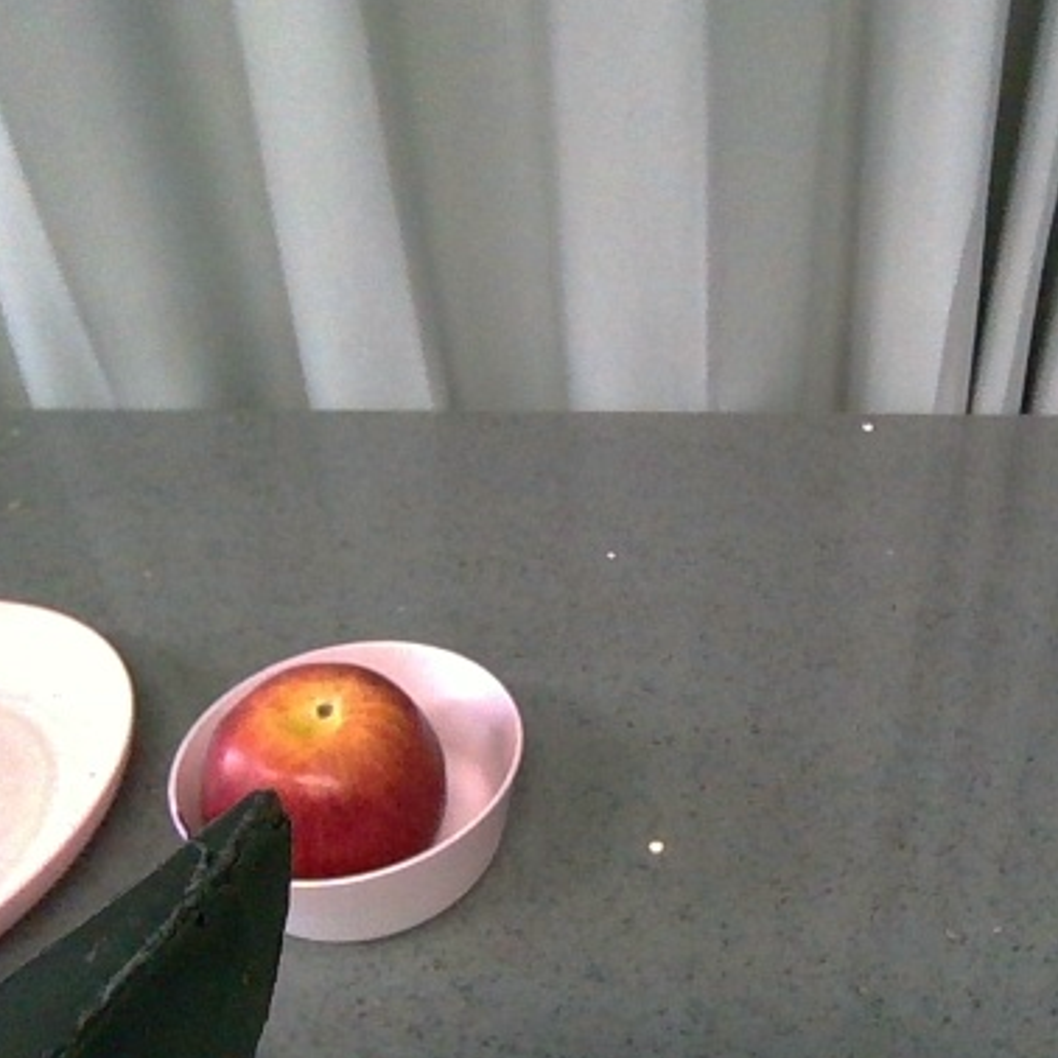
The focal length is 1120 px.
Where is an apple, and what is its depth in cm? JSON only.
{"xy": [326, 734], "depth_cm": 35.6}
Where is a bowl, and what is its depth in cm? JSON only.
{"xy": [468, 706], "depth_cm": 42.0}
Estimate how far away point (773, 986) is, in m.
0.359
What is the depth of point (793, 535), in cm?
59.3
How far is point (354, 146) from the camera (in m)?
0.636
